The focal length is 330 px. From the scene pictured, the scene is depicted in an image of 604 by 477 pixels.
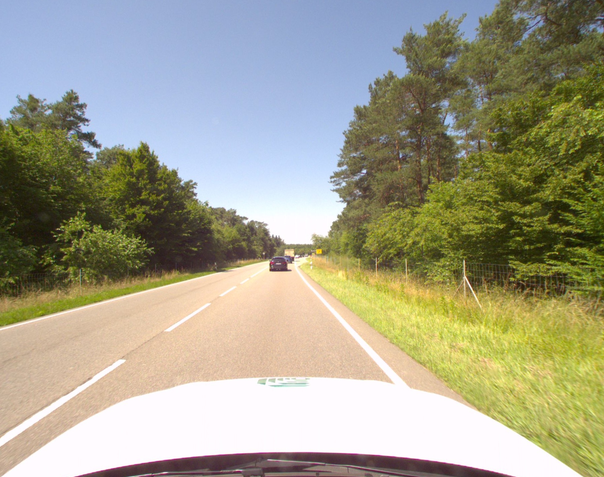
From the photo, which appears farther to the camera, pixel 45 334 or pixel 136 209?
pixel 136 209

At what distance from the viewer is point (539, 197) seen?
12.7 meters

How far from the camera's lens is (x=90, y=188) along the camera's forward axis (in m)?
30.1

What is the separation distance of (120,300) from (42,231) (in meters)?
17.3

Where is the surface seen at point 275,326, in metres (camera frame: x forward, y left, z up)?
(7.05, 0.60, -1.90)

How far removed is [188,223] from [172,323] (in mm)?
28021

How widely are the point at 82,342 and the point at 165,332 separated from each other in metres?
1.45

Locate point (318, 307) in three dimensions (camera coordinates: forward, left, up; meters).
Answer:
(9.64, -0.46, -2.02)

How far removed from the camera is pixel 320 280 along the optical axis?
19381 mm

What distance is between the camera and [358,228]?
1390 inches

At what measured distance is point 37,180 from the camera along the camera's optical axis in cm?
2097

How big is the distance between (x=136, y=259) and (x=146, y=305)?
1493 centimetres

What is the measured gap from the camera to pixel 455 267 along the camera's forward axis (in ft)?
62.9

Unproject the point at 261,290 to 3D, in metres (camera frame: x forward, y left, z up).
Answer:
(14.66, 1.90, -2.34)

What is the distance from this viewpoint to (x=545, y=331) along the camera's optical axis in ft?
16.1

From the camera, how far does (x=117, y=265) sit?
21.0 m

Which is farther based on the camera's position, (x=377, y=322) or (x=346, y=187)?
(x=346, y=187)

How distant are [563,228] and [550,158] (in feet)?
10.5

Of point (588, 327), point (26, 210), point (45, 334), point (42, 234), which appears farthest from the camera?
point (42, 234)

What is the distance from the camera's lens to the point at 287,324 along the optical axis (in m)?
7.18

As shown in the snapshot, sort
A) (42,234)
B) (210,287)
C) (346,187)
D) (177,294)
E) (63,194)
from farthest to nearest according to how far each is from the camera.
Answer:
(346,187) > (63,194) > (42,234) > (210,287) > (177,294)

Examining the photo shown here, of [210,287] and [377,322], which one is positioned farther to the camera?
[210,287]

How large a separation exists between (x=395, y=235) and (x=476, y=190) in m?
5.60
